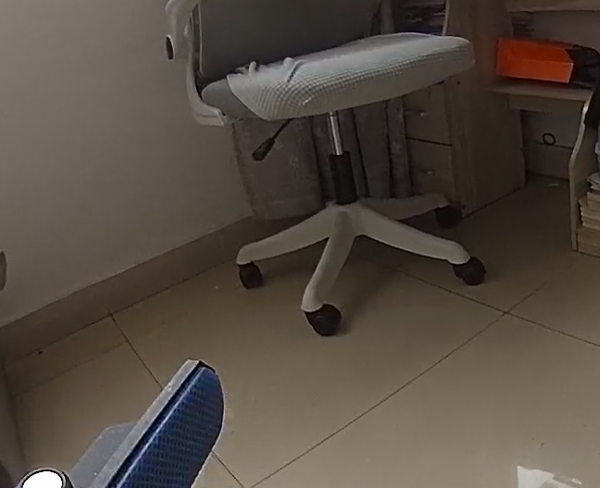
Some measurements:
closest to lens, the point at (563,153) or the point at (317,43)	point at (317,43)
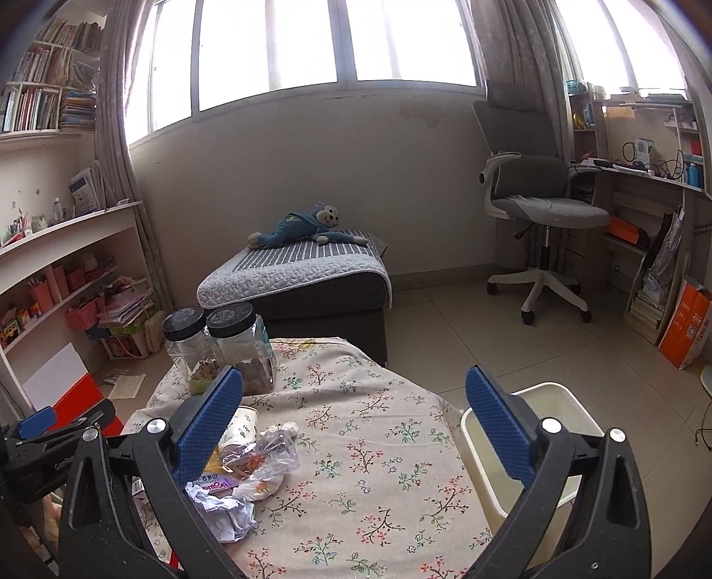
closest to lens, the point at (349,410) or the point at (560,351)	point at (349,410)
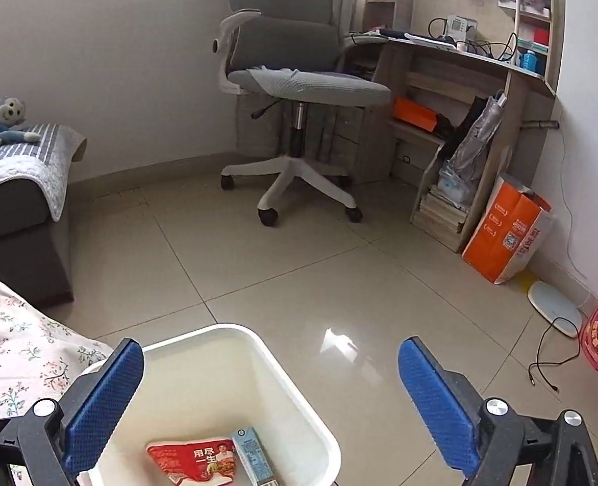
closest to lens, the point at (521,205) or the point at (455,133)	point at (521,205)
